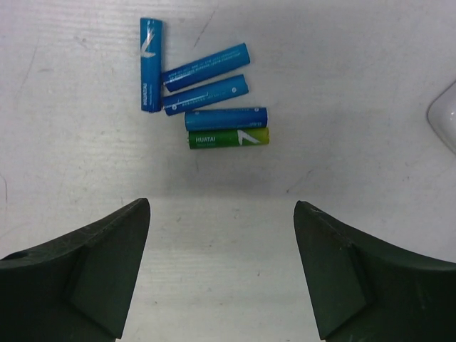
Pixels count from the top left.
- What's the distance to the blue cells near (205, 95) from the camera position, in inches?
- 5.4 in
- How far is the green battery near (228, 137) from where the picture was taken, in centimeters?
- 14.8 cm
